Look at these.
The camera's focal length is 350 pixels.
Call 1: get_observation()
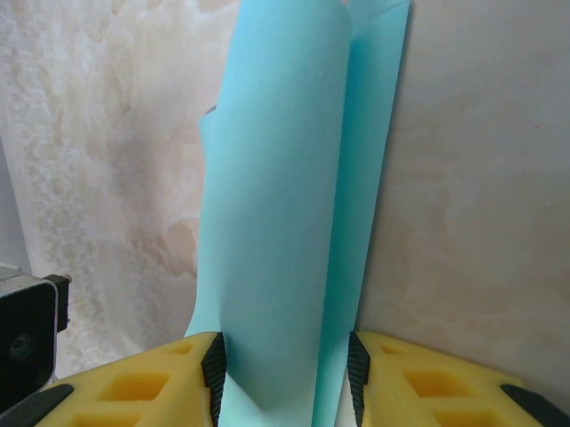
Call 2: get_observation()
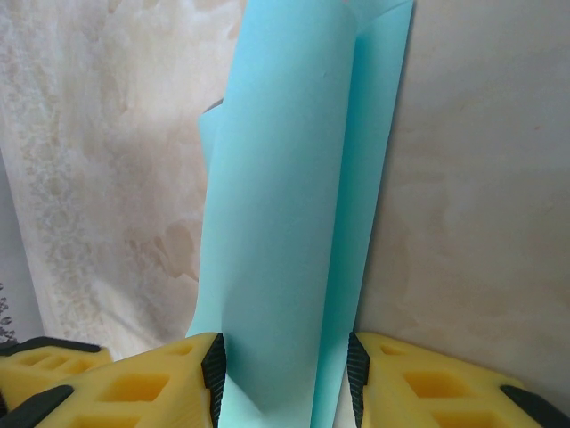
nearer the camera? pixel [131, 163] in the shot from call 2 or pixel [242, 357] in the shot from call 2 pixel [242, 357] in the shot from call 2
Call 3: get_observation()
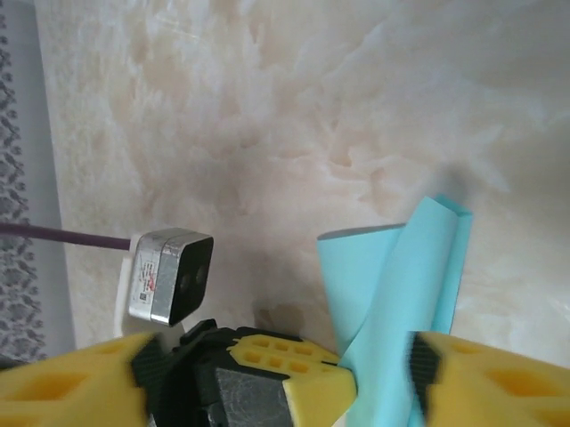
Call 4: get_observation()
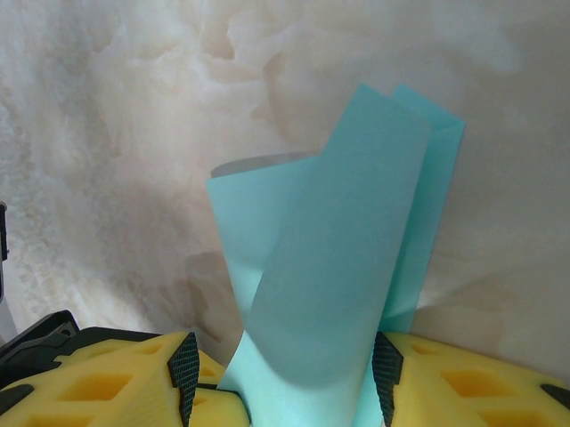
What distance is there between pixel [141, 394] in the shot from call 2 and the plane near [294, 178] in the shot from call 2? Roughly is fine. 6 cm
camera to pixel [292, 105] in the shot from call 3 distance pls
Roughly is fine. 20 cm
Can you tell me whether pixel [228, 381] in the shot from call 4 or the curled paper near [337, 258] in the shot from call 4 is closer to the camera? the curled paper near [337, 258] in the shot from call 4
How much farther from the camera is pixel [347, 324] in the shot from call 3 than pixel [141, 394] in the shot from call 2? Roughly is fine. 11 cm
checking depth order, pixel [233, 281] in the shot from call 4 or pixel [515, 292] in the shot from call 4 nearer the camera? pixel [515, 292] in the shot from call 4
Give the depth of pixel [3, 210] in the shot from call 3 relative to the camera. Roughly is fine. 56 cm
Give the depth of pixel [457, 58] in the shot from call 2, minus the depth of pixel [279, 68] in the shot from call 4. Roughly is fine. -3 cm
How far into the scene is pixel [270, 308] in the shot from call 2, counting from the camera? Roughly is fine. 8 cm
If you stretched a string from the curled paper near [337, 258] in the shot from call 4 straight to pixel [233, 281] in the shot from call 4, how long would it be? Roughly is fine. 6 cm
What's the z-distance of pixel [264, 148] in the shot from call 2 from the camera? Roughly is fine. 7 cm
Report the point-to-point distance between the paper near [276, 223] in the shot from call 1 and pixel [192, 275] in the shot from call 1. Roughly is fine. 9 cm
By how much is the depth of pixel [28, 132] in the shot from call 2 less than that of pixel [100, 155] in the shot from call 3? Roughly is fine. 7 cm
